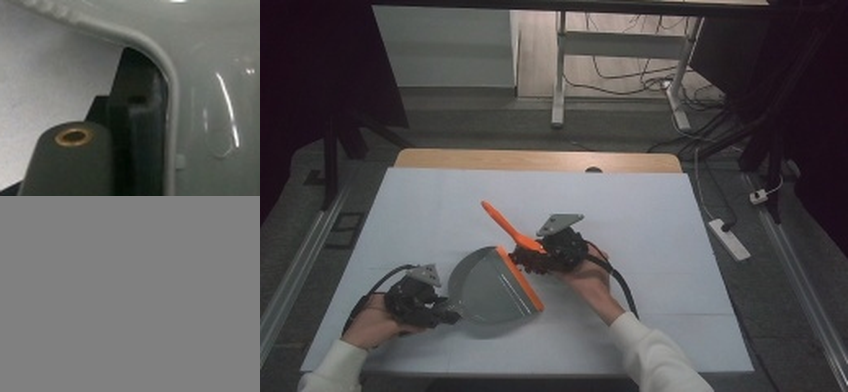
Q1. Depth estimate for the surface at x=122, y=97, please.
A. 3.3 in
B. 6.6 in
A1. A

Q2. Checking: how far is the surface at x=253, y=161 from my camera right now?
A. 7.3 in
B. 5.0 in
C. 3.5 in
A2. C

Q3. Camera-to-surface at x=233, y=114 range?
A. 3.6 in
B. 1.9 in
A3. A

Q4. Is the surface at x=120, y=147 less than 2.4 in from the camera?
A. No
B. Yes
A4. A

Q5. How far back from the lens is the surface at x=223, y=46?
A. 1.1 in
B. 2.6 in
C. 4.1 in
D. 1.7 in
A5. C

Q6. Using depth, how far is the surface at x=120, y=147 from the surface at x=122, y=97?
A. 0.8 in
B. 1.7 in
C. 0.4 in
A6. C

